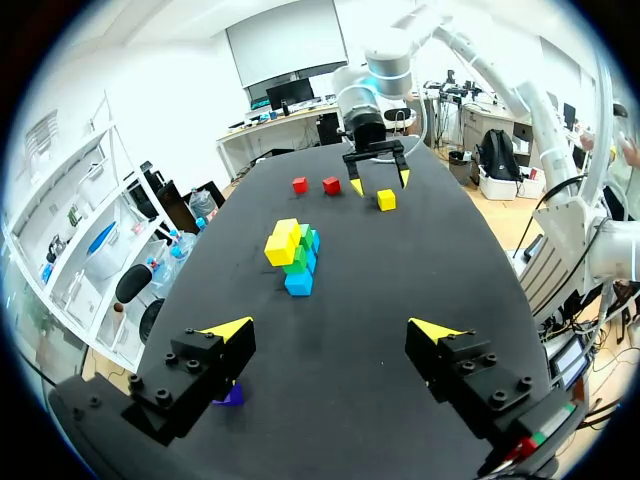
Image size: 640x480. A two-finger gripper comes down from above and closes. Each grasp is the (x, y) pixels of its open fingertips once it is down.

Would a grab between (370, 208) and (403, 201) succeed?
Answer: Yes

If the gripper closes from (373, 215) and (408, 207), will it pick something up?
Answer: No

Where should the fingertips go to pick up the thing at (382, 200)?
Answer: [[374, 206], [398, 201]]

